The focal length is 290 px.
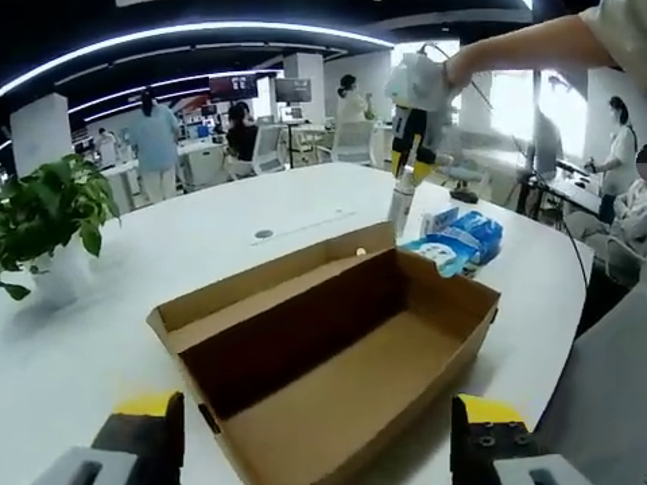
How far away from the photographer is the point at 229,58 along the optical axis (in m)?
5.054

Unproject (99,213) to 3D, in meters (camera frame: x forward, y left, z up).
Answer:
(0.449, 0.459, 0.072)

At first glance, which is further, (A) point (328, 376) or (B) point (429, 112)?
(B) point (429, 112)

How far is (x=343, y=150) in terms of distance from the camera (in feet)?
9.173

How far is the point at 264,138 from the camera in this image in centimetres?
259.5

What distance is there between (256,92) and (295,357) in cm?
344.8

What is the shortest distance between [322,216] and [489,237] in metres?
0.398

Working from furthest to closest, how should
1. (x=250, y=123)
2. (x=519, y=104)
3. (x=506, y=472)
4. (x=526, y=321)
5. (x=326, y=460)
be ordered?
(x=519, y=104), (x=250, y=123), (x=526, y=321), (x=326, y=460), (x=506, y=472)

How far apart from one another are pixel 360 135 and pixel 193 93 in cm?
489.8

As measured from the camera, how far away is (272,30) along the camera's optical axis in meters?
3.807

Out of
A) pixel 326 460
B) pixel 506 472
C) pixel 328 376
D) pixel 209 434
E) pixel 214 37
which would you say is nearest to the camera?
pixel 506 472

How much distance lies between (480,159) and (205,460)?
2.462 meters

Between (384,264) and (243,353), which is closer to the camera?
(243,353)

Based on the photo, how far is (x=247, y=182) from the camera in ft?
3.531

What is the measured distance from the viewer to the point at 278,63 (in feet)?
19.078

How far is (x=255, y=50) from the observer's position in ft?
15.870

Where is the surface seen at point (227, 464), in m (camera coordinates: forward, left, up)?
(0.188, 0.088, -0.199)

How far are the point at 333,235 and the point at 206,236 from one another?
0.978 ft

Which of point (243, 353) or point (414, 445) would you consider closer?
point (414, 445)

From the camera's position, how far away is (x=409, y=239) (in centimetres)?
58.5

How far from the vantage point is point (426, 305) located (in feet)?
1.124

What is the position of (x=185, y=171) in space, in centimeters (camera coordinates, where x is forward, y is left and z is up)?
(278.5, 150.0, 80.0)

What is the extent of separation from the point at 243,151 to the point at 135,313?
8.313 feet
